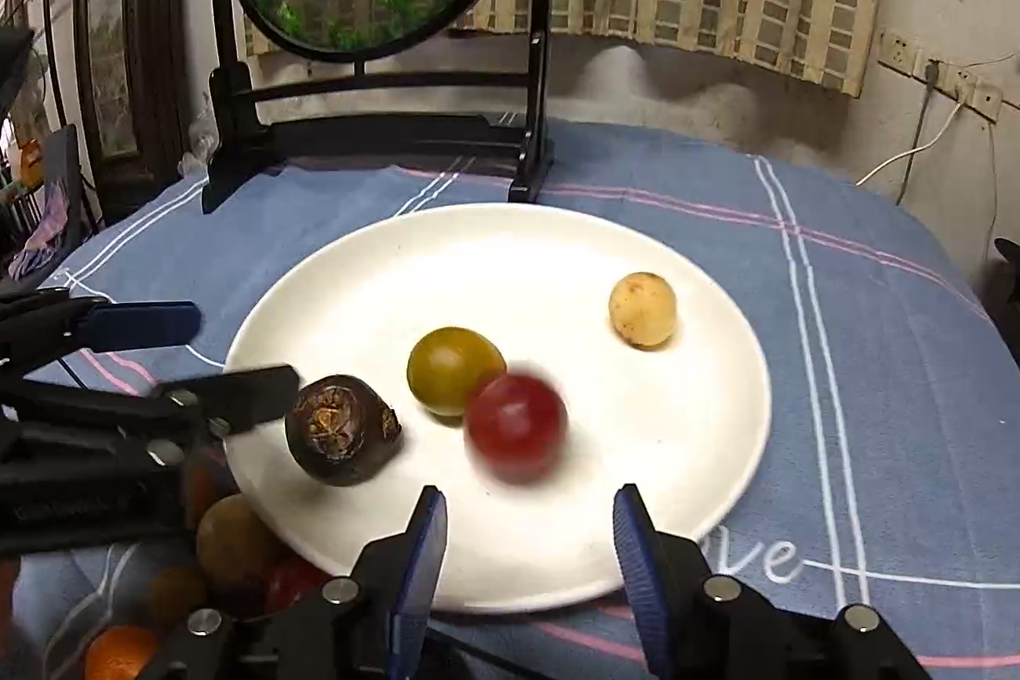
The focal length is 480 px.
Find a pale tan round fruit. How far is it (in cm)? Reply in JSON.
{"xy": [642, 301], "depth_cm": 23.4}
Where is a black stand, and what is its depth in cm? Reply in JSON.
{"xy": [249, 148], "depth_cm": 43.2}
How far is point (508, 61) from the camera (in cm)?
87.2
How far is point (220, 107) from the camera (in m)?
0.378
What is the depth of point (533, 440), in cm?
16.9
